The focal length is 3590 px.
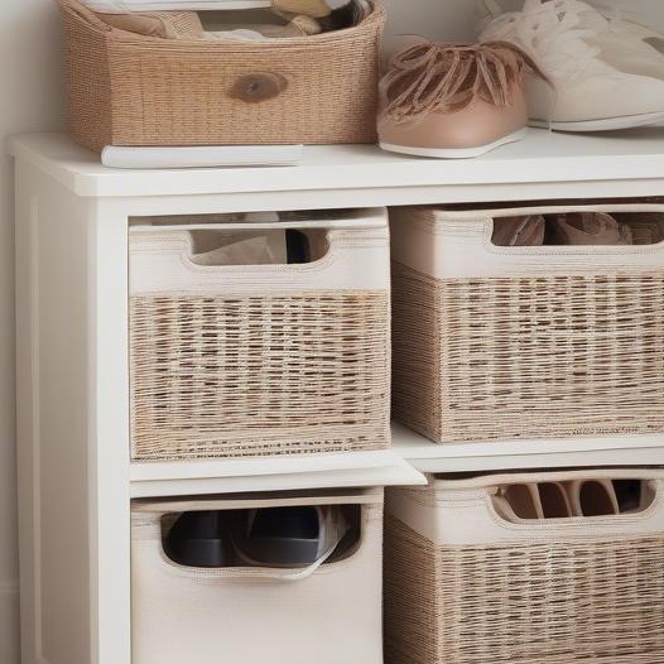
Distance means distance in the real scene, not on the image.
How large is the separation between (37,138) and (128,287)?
2.01 ft

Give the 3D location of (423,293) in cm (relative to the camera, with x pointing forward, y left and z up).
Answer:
(390, -10, 4)

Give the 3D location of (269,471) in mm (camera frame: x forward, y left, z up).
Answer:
(3767, 66, -146)

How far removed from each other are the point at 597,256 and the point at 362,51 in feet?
1.15

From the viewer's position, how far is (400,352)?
4.07 metres

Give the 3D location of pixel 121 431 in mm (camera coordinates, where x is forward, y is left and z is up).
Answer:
(3694, 216, -102)

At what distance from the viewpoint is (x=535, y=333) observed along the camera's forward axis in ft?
12.7

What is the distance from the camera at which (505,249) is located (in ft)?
12.6

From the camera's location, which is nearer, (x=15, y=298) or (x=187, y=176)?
(x=187, y=176)

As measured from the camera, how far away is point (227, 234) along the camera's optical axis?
12.9 ft

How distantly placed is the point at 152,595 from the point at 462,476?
0.40 m

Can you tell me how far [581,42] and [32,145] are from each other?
650mm

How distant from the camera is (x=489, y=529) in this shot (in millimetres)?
3878

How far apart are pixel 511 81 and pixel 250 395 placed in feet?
1.58

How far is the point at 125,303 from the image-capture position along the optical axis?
3.66 m

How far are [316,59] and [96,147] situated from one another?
0.27 metres

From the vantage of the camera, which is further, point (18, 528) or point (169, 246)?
point (18, 528)

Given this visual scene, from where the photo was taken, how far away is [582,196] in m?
3.87

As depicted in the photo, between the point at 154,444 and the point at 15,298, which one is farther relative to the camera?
the point at 15,298

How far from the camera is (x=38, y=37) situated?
4.34 metres

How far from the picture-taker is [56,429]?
159 inches
